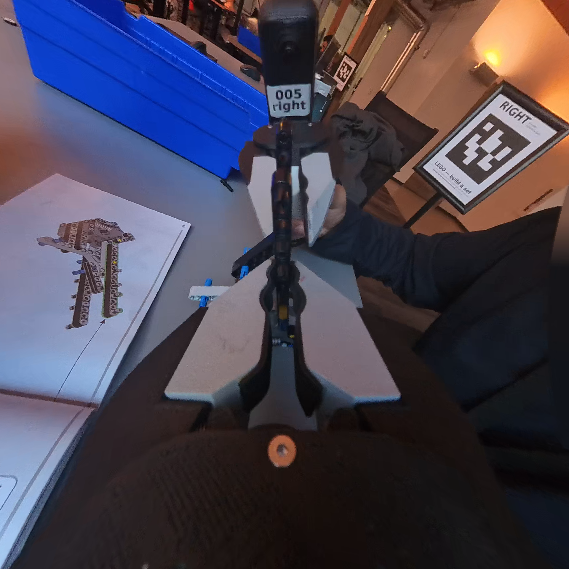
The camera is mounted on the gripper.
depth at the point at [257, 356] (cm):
7.5
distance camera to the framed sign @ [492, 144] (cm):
75.2
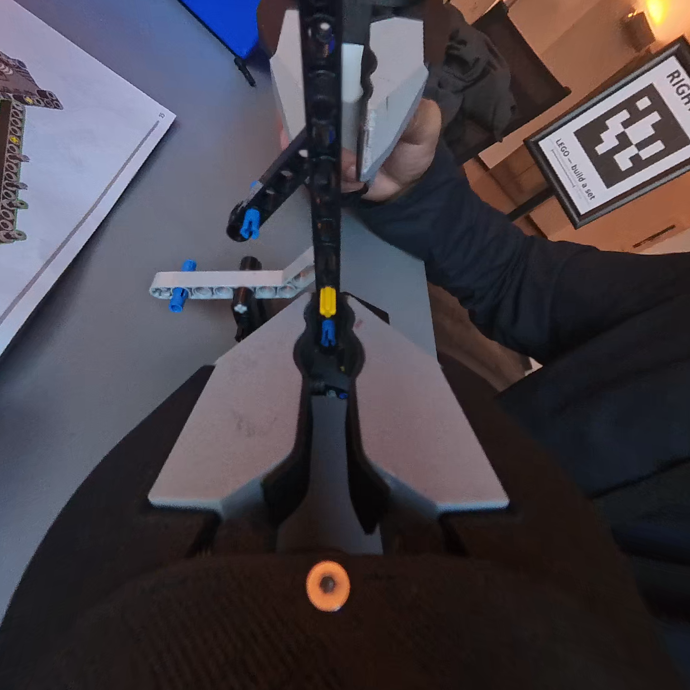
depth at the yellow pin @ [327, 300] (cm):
11.9
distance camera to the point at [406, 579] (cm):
5.2
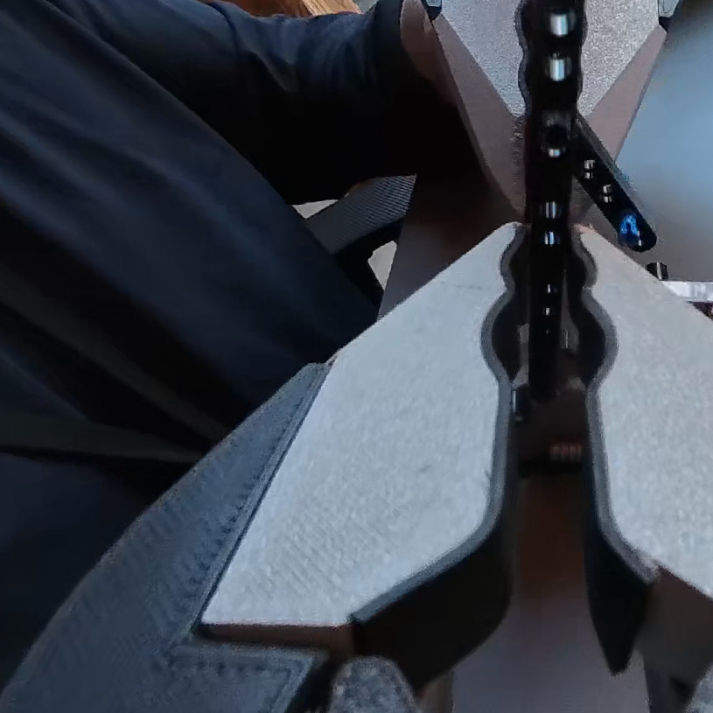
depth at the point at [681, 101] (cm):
30.6
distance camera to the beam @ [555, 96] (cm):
11.5
